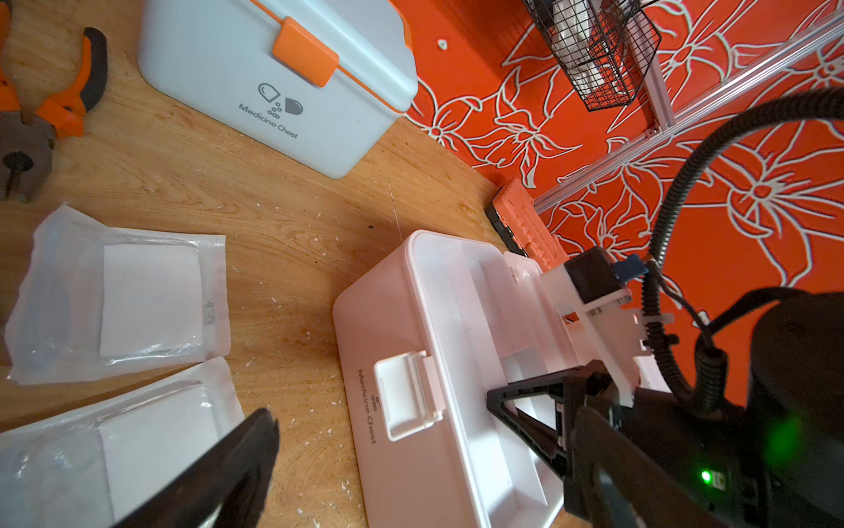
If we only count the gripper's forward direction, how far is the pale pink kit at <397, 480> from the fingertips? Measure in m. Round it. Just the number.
0.07
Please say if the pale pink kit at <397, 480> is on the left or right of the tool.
left
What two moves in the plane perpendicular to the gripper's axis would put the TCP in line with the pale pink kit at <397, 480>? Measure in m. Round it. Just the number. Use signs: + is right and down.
-0.02, 0.16
